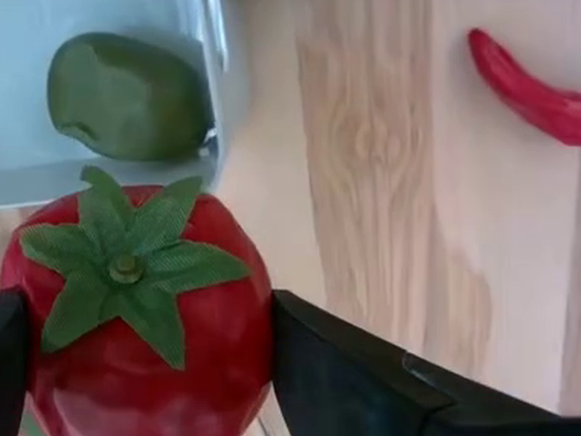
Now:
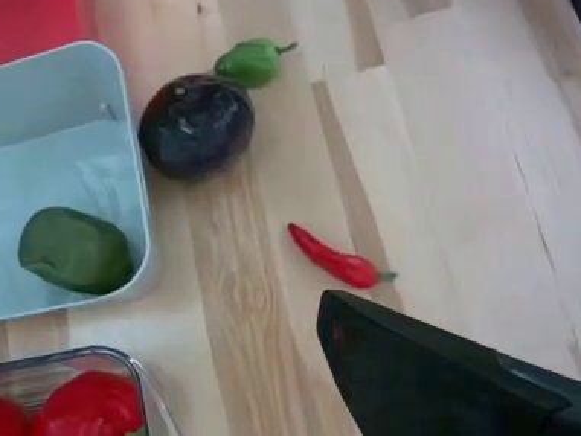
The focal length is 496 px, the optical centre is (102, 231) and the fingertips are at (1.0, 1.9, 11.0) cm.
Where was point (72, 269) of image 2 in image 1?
[117, 139]
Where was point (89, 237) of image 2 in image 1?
[133, 91]
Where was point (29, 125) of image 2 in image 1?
out of view
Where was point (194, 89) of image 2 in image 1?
out of view
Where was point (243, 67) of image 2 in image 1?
out of view
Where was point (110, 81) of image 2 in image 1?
out of view
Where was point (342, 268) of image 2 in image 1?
[549, 114]
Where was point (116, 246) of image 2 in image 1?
[178, 95]
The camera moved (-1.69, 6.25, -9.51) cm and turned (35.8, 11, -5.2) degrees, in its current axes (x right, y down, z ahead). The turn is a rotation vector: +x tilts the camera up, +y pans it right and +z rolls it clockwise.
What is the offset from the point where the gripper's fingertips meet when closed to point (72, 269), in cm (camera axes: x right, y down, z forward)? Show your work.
Same point in image 1: (117, 139)
Lens distortion: small
Corrected for the turn = (117, 139) rotated by (-35.8, -11, 5.2) degrees = (8, 464)
Parallax in y = 464 − 269 = 195 px
Pixels from centre = 464 − 231 = 233 px
Depth = (focal length × move down − pixels from centre × move ahead) ÷ parallax = (496 × 6.25 − 233 × (-9.51)) ÷ 195 = (3100 − (-2215.83)) ÷ 195 = 5315.83 ÷ 195 = 27.3 cm
Right of the camera = (x − centre x) × depth ÷ focal length = (72 − 102) × 27.3 ÷ 496 = -1.7 cm
Down from the camera = (y − centre y) × depth ÷ focal length = (269 − 231) × 27.3 ÷ 496 = 2.1 cm
Offset = (right, down, depth) − fingertips = (-1.7, 2.1, 27.3) − (1.0, 1.9, 11.0) = (-2.7, 0.2, 16.3) cm
Is that point where the fingertips would close? no
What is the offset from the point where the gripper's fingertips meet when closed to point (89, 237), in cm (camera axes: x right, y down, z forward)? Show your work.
Same point in image 1: (133, 91)
Lens distortion: small
Corrected for the turn = (133, 91) rotated by (-35.8, -11, 5.2) degrees = (32, 412)
Parallax in y = 412 − 237 = 175 px
Pixels from centre = 412 − 231 = 181 px
Depth = (focal length × move down − pixels from centre × move ahead) ÷ parallax = (496 × 6.25 − 181 × (-9.51)) ÷ 175 = (3100 − (-1721.31)) ÷ 175 = 4821.31 ÷ 175 = 27.6 cm
Right of the camera = (x − centre x) × depth ÷ focal length = (89 − 102) × 27.6 ÷ 496 = -0.7 cm
Down from the camera = (y − centre y) × depth ÷ focal length = (237 − 231) × 27.6 ÷ 496 = 0.3 cm
Offset = (right, down, depth) − fingertips = (-0.7, 0.3, 27.6) − (1.0, 1.9, 11.0) = (-1.7, -1.6, 16.6) cm
Is that point where the fingertips would close? no
